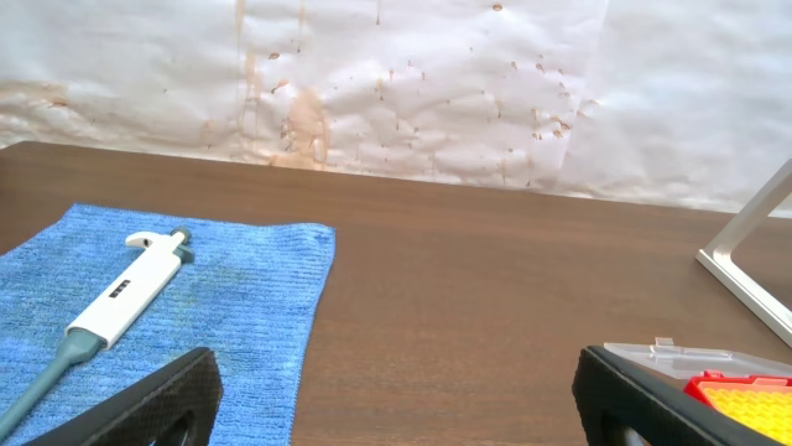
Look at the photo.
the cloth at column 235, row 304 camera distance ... 34.6 cm.
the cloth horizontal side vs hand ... Left.
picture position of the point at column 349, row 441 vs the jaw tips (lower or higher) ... Lower.
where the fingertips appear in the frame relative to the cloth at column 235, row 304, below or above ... Below.
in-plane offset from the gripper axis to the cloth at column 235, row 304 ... Left: 14.4 cm and down: 14.2 cm.
